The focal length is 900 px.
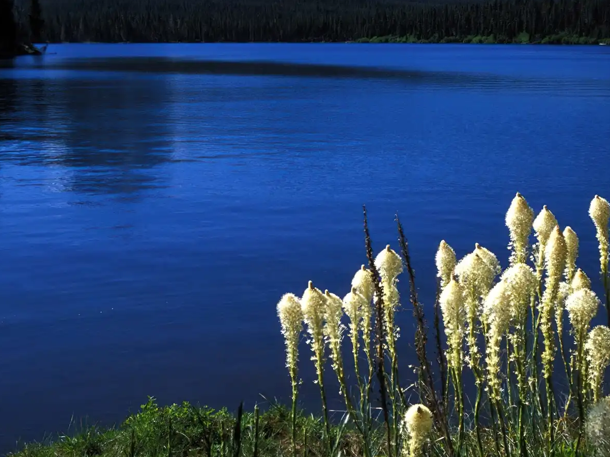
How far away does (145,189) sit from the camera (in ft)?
72.9

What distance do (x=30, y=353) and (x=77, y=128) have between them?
26715 mm

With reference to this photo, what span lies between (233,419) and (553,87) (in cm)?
5699

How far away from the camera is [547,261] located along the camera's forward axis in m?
3.90

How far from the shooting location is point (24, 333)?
11.3 m

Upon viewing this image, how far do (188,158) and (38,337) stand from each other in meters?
17.0

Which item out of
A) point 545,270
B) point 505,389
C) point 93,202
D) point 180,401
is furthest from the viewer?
point 93,202

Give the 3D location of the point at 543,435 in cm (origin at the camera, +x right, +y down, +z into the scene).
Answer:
(127, 110, 480)

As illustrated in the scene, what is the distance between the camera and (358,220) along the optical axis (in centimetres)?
1814

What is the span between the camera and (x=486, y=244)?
14.9 meters

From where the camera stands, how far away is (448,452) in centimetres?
432

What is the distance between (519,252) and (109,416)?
5628 millimetres

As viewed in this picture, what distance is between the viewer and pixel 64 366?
33.4ft

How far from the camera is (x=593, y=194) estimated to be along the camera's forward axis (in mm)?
19695

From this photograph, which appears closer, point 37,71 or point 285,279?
point 285,279

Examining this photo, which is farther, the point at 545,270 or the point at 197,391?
the point at 197,391

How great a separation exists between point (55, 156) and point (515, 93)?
1377 inches

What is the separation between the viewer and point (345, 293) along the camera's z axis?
12.8 metres

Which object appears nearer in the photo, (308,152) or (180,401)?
(180,401)

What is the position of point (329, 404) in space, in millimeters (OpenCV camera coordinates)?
(246, 1707, 8865)

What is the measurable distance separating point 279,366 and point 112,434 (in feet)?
8.38

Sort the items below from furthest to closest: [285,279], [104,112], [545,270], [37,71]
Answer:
[37,71] > [104,112] > [285,279] > [545,270]

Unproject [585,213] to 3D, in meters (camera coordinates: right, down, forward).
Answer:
(5.73, -0.30, 18.15)
